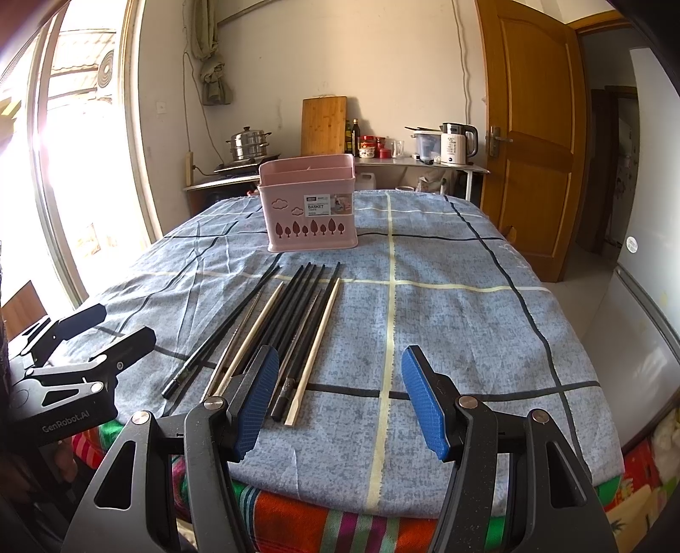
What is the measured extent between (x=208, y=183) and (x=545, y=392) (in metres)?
1.74

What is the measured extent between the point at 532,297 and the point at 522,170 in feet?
4.60

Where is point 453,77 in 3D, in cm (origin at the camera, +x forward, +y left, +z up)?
(119.4, -76.2, 137.6)

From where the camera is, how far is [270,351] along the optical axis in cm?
10.8

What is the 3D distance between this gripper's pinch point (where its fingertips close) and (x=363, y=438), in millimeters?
75

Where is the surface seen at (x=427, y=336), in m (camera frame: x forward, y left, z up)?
(0.232, -0.084, -0.048)

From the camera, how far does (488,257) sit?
0.35m

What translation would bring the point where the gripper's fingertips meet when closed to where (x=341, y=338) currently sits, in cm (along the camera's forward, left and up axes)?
(11.2, -0.2, -1.3)

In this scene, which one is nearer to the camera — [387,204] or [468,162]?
[387,204]

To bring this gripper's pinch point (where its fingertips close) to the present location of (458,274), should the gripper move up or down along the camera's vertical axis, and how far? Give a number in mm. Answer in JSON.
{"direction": "up", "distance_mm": 52}

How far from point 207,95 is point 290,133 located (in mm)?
743

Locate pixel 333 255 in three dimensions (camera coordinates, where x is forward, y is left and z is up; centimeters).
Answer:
(38.4, 0.6, 4.4)

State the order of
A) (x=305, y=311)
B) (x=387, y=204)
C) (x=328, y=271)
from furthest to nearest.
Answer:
1. (x=387, y=204)
2. (x=328, y=271)
3. (x=305, y=311)

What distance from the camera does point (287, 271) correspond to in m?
0.35

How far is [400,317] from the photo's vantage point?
0.851ft

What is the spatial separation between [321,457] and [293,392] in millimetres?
61

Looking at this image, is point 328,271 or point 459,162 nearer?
point 328,271

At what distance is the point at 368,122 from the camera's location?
1496mm

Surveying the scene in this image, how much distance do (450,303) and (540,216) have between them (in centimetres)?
159.7

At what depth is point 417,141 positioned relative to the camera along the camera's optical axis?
4.391ft

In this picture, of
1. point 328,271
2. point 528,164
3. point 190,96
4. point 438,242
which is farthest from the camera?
point 190,96

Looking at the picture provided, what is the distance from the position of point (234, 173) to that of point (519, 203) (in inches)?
68.69

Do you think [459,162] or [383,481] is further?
[459,162]

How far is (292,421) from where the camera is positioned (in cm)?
16.8

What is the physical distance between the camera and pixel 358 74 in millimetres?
1316

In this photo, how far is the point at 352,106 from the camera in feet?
4.76

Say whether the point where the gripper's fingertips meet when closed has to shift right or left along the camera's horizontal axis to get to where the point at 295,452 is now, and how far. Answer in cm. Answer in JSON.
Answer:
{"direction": "left", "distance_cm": 3.0}
